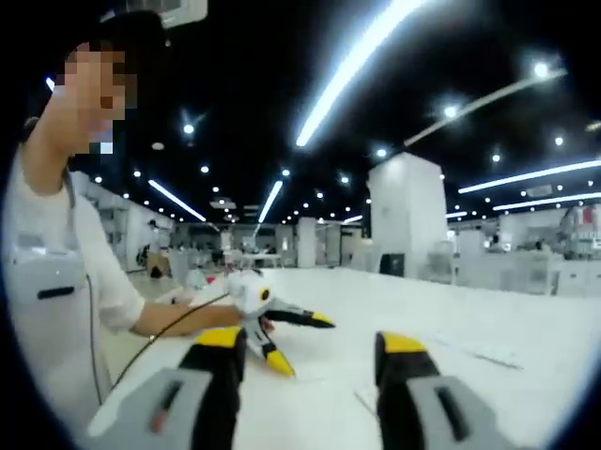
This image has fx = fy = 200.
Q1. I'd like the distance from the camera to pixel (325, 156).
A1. 3.40 metres

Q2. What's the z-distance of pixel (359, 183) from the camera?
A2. 4.46 metres

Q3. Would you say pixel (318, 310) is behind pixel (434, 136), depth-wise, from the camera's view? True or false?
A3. False

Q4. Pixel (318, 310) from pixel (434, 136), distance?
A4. 3.32 metres

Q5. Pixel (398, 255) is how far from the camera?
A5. 2.54 metres

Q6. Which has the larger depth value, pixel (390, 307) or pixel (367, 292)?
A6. Pixel (367, 292)

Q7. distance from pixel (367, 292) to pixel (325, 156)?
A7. 3.17 metres

